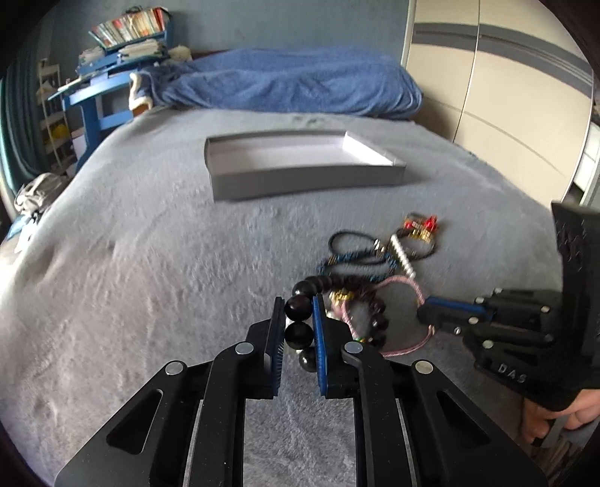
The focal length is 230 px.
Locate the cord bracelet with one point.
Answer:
(405,281)

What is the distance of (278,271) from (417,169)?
0.400m

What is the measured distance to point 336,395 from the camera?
62mm

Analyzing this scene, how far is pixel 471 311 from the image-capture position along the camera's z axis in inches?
4.97

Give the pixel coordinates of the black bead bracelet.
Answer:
[297, 331]

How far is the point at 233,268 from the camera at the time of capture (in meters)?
0.186

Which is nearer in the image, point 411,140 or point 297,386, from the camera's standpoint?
point 297,386

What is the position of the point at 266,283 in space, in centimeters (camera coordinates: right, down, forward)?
(-2.7, 2.8, 17.8)

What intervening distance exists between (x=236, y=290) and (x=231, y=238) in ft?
0.205

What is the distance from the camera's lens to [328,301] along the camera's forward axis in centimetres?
17.2

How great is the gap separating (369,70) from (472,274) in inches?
42.73

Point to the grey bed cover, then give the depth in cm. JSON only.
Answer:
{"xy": [150, 262], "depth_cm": 17.9}

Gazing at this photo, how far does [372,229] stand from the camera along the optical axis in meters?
0.244

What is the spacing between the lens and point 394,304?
0.170 meters

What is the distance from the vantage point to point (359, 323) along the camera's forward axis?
0.157 m

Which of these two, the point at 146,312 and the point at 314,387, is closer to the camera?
the point at 314,387

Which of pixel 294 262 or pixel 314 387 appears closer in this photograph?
pixel 314 387

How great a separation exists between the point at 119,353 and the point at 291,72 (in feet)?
3.713

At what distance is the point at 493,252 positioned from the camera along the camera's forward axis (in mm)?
236

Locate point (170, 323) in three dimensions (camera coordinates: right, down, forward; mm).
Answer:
(-92, 53, 139)
